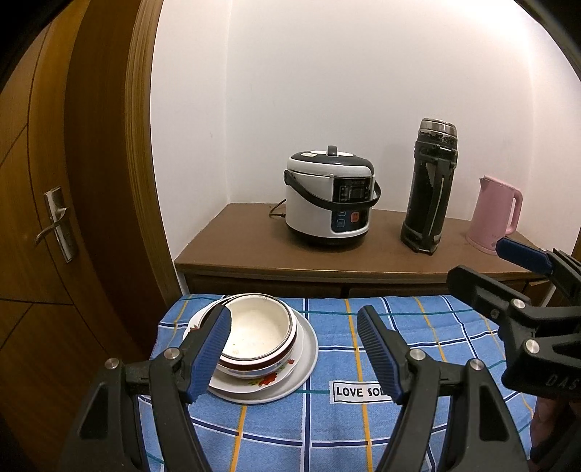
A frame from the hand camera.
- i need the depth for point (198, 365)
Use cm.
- 7.3 centimetres.
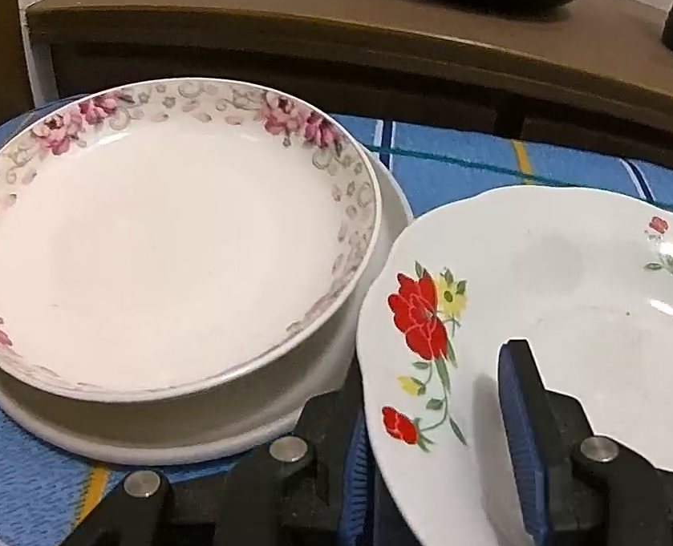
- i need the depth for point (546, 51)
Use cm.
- 28.3 centimetres.
